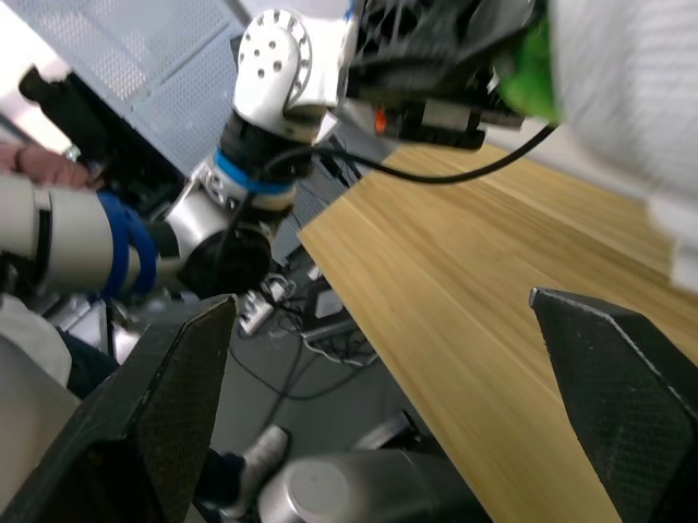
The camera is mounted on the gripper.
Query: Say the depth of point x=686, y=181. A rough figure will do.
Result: 10 cm
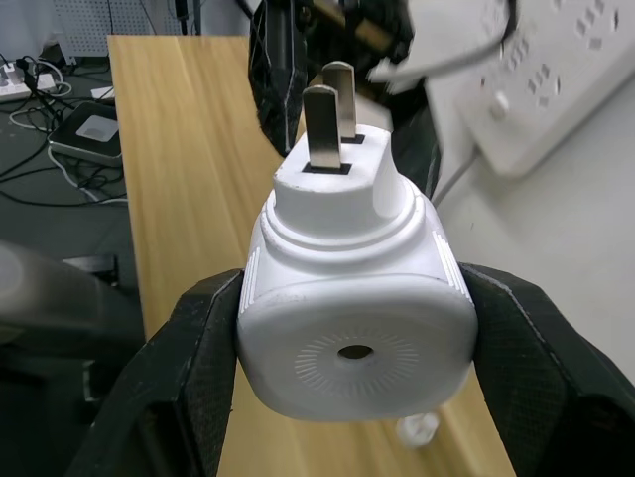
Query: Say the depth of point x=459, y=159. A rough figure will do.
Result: 36 cm
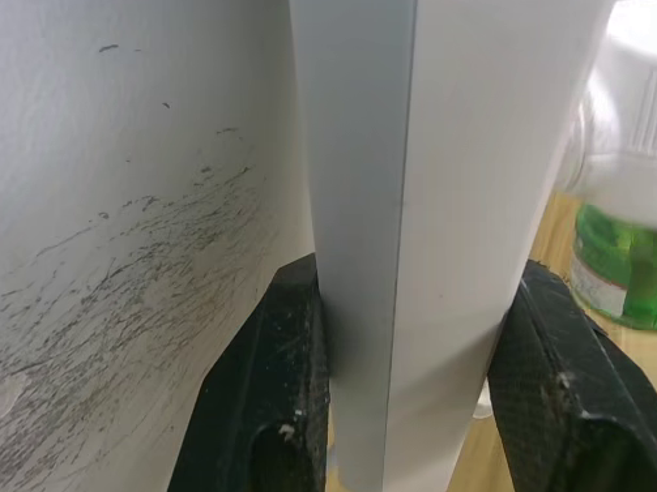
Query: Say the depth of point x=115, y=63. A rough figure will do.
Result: 7 cm
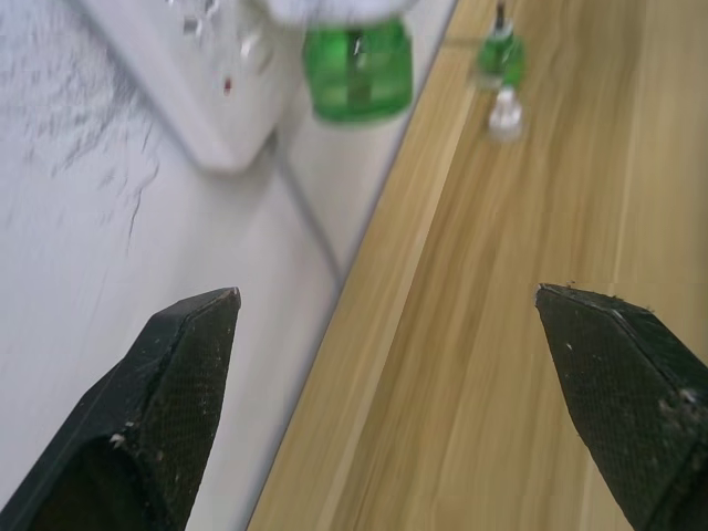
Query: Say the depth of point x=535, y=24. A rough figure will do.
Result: 45 cm
